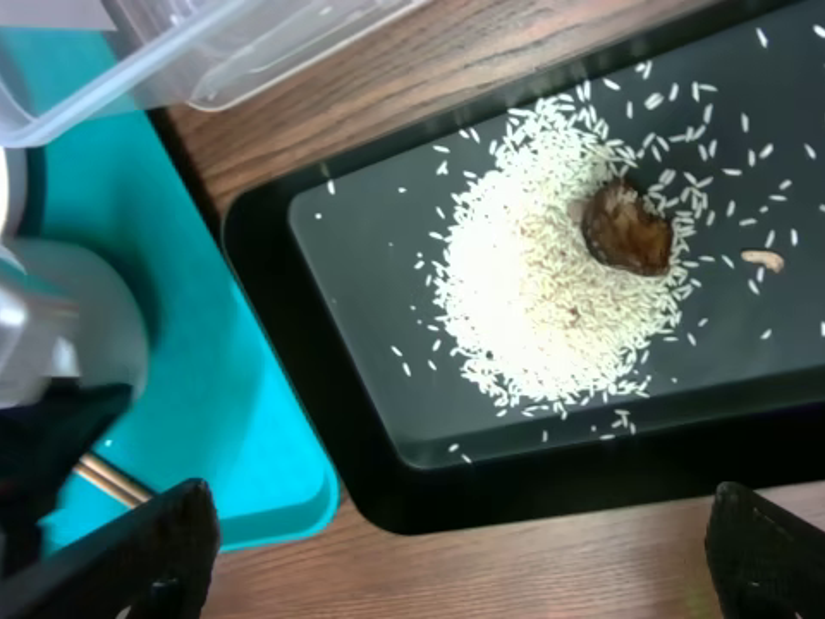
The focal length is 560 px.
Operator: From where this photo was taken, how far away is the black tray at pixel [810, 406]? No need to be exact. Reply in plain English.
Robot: Approximately 25cm.
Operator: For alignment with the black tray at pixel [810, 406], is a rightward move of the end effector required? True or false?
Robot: true
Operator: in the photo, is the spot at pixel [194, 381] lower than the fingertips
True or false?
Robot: False.
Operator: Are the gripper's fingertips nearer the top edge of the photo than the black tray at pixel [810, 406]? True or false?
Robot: False.
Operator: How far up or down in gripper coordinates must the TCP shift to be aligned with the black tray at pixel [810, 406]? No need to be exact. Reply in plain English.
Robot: Shift 7cm down.
